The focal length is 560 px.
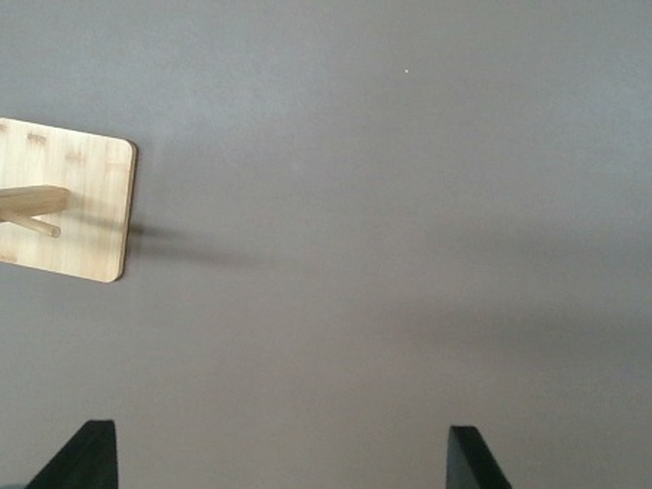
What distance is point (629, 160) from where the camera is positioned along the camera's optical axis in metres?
0.580

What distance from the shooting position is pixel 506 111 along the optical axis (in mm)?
580

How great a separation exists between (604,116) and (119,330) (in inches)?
22.61

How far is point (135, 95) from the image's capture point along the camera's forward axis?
1.972 ft

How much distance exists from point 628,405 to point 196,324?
0.487m

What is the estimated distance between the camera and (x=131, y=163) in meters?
0.603

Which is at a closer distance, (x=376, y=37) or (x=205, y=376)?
(x=376, y=37)

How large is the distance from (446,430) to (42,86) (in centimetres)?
58.8

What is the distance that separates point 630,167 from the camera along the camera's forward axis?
0.581 metres

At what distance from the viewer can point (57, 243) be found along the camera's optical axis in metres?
0.621

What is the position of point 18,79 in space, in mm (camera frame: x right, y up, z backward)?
(-337, 181, -606)

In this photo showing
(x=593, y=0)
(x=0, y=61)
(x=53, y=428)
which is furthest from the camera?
(x=53, y=428)

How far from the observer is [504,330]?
61.5 centimetres

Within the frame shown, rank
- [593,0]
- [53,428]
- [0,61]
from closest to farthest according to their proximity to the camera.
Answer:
[593,0] → [0,61] → [53,428]

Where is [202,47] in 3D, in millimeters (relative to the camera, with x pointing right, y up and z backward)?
(-130, 208, -589)

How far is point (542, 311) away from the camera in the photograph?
1.998ft

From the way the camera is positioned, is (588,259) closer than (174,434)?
Yes

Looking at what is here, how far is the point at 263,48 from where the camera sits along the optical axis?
1.921ft

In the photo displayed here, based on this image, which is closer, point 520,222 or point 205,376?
point 520,222

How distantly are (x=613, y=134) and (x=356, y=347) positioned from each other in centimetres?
35.0

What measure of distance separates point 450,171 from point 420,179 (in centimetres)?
3.3

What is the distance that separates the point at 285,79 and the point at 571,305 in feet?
1.276

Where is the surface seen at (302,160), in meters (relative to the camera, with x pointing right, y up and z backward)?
(-0.025, 0.090, -0.601)
